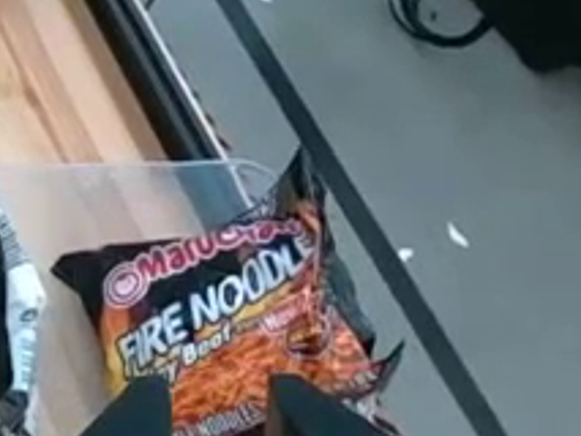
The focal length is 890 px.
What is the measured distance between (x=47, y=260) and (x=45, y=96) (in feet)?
0.358

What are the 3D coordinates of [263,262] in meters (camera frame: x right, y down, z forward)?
(-0.013, 0.020, 0.382)

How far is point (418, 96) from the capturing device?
224.6 centimetres

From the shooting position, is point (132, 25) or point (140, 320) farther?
point (132, 25)

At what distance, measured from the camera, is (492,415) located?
1.761 metres

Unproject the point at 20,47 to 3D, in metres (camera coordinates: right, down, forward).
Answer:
(-0.157, -0.099, 0.503)

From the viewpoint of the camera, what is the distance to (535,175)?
229.2 cm

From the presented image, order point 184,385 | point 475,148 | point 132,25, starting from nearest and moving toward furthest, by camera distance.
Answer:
point 184,385 < point 132,25 < point 475,148

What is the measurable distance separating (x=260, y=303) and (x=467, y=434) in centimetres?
141.5

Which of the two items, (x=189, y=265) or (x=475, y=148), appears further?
(x=475, y=148)

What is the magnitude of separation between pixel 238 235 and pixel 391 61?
1.934 meters

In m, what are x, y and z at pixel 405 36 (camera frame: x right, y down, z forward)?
(0.278, -0.459, 2.360)

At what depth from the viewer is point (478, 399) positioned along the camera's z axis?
176.8cm

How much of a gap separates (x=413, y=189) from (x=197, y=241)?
1660 millimetres

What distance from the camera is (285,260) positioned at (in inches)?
14.95

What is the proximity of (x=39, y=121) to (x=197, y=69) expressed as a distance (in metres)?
1.442

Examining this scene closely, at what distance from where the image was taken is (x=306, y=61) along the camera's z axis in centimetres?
210.5

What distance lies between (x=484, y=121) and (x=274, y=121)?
63.9cm

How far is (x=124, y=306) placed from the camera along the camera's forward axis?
0.395 meters

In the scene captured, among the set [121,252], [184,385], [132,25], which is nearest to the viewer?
[184,385]

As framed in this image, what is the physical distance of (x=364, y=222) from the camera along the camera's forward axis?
6.203 ft

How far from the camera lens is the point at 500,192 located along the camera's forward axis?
7.174 feet
